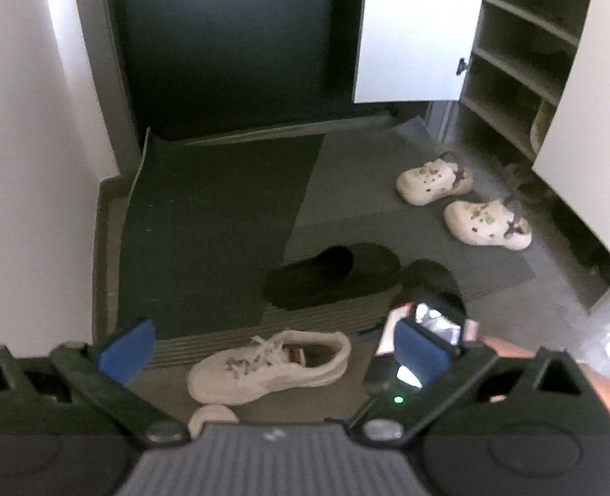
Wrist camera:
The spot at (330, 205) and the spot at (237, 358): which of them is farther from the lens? spot at (330, 205)
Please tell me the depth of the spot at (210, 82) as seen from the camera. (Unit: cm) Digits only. 98.5
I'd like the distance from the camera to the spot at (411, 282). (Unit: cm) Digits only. 75.4
